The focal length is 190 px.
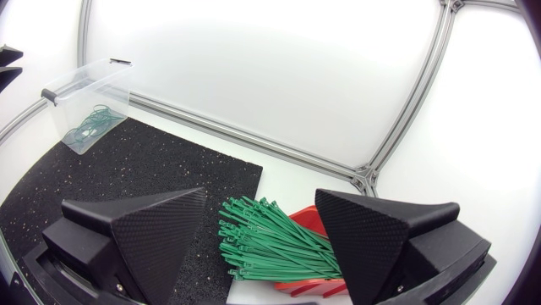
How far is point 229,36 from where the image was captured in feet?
1.577

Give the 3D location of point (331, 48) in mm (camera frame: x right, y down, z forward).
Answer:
(188, -255, 453)

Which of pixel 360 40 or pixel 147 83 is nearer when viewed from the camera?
pixel 360 40

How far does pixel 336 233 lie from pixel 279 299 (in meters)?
0.302

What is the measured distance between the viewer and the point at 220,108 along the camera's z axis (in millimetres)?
607

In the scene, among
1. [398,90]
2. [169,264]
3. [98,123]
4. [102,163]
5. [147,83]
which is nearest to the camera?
[169,264]

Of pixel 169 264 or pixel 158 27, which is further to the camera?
pixel 158 27

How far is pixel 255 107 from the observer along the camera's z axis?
23.00 inches

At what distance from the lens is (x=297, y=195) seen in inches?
19.79

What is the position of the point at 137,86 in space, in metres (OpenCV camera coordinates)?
(-0.484, -0.217, 0.607)

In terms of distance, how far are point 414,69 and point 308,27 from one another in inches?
13.74

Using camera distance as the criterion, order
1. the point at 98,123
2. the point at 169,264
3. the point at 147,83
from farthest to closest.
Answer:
the point at 147,83 → the point at 98,123 → the point at 169,264

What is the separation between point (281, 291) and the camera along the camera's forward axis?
278mm

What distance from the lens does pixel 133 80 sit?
0.595 metres

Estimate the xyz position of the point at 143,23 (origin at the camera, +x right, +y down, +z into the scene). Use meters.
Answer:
(-0.410, -0.411, 0.471)

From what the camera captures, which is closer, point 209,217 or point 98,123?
point 209,217

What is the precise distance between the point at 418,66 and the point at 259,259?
64.6 centimetres

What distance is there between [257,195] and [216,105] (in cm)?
31.6

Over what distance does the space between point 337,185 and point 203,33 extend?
632 mm

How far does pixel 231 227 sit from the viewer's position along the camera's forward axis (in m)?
0.273

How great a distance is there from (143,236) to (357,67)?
56.9cm

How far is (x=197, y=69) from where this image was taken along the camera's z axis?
0.547m

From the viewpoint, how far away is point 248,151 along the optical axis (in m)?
0.596
